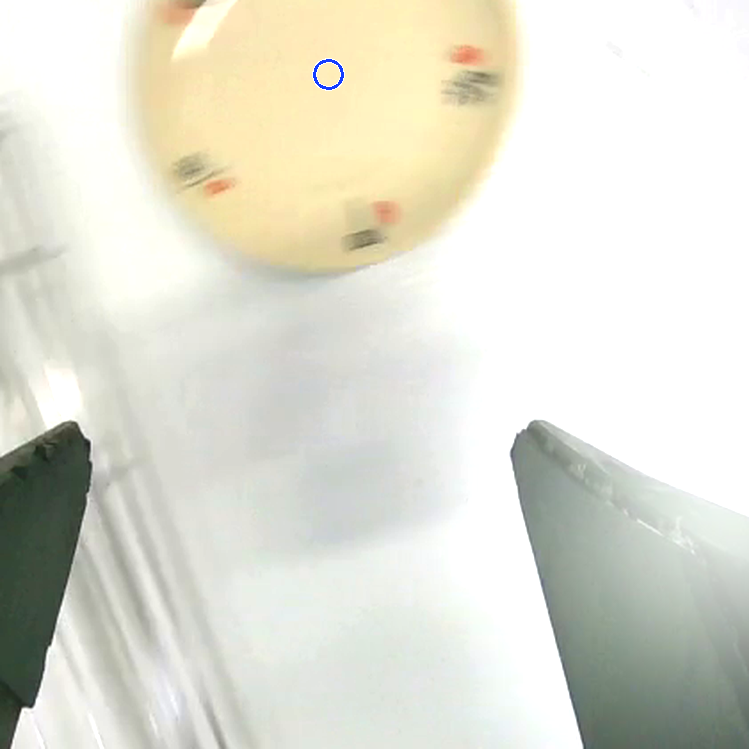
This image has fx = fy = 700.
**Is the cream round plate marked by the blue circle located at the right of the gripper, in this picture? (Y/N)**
Y

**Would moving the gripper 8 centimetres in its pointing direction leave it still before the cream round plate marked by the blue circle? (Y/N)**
Y

